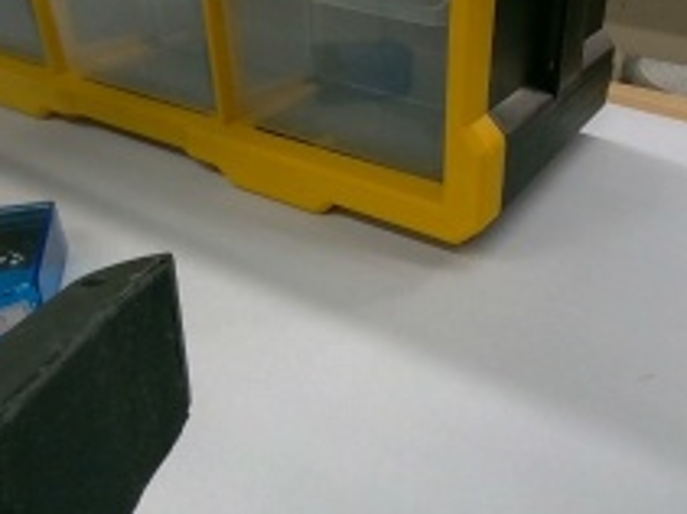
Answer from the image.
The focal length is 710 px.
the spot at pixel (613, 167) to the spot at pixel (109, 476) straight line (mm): 306
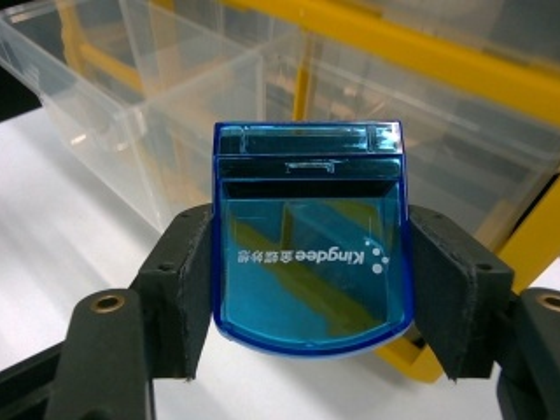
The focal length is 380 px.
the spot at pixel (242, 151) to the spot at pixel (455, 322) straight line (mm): 58
